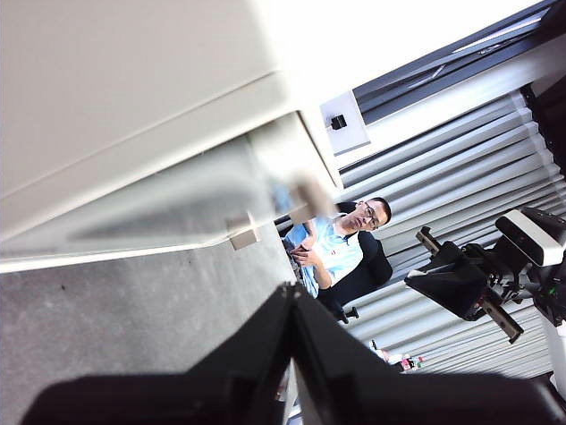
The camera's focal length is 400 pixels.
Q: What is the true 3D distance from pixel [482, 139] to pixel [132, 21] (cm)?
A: roughly 383.5 centimetres
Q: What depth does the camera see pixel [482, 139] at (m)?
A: roughly 3.490 metres
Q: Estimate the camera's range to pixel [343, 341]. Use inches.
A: roughly 3.6 inches
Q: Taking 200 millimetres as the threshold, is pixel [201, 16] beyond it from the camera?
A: no
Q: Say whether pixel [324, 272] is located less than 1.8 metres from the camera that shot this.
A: no
